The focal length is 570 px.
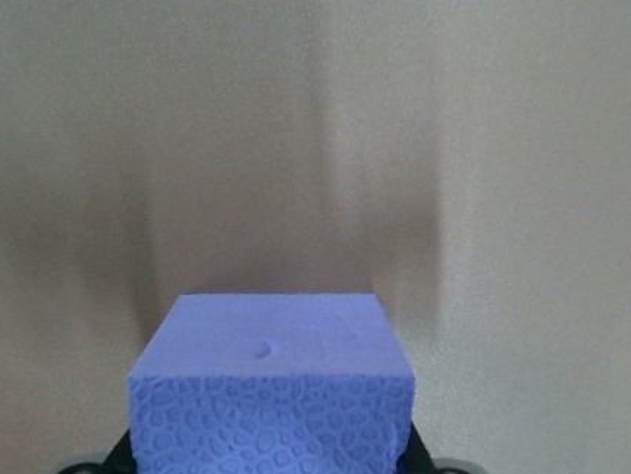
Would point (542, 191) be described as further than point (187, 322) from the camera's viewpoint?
Yes

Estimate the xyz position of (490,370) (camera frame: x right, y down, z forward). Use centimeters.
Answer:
(5.6, 4.3, 18.3)

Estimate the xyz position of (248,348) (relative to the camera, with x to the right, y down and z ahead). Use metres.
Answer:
(-0.015, 0.025, 0.130)

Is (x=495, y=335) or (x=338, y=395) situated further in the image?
(x=495, y=335)

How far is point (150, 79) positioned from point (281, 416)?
0.331ft

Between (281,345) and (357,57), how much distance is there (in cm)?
8.5

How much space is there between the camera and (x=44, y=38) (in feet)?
0.52

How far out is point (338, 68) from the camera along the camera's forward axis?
0.16m

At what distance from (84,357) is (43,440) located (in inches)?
1.27

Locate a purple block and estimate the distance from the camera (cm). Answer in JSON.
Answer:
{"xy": [270, 438], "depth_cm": 11.9}

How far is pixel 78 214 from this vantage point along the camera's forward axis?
16.8 cm

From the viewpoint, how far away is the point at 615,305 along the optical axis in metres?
0.18

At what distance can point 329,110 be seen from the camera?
0.541 feet

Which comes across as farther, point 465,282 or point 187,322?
point 465,282

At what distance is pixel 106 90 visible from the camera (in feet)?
0.53

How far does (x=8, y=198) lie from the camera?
0.17 m

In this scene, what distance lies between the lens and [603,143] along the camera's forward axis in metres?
0.17

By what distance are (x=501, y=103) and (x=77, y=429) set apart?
0.543 ft
